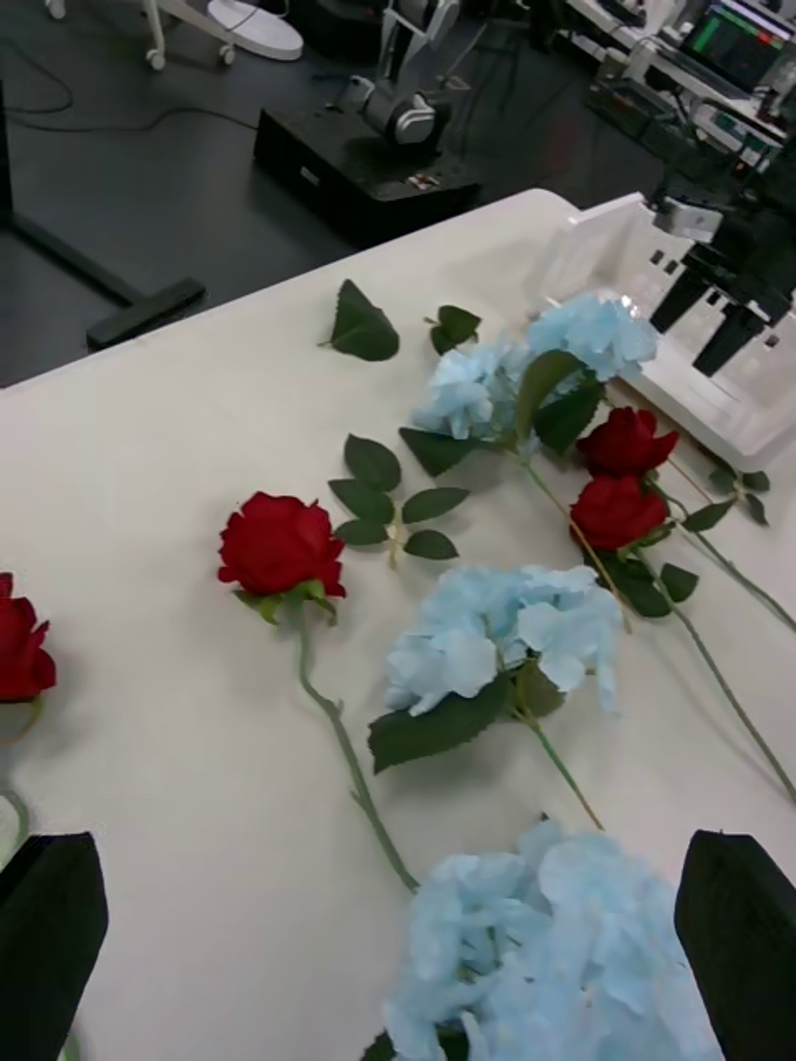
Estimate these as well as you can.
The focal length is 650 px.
- Please tell me the depth of the dark serrated leaf at (393,738) as seen from the camera. (in cm)
- About 37.6 centimeters
- The bloom at (266,547) — how wide is it in reality? (in cm)
- About 7.8 centimeters
- How far apart are the dark serrated leaf at (393,738) and the bloom at (266,547) in real space, point to point? (in cm)
- About 14.1 centimeters
